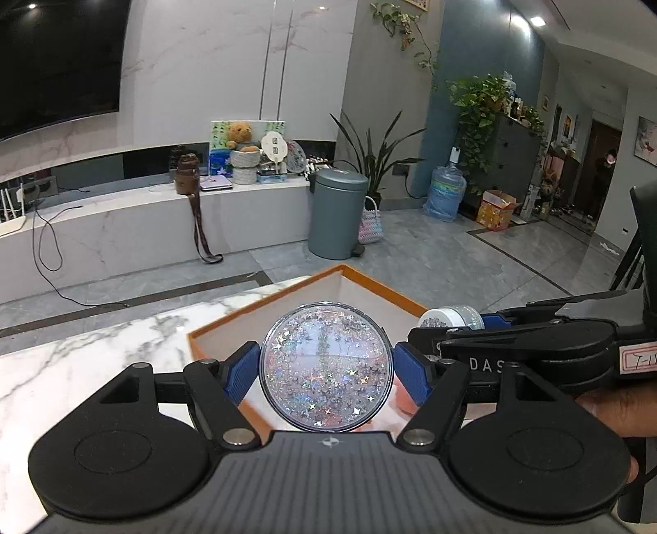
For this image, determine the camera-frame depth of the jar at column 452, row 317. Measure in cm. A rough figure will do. about 18 cm
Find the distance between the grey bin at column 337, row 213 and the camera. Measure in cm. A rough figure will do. about 135 cm
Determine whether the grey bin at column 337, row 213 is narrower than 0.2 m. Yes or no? no
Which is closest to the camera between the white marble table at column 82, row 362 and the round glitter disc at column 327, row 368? the round glitter disc
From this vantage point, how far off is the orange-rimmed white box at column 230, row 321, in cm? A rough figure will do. about 27 cm
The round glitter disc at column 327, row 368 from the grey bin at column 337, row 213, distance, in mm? about 1248 mm
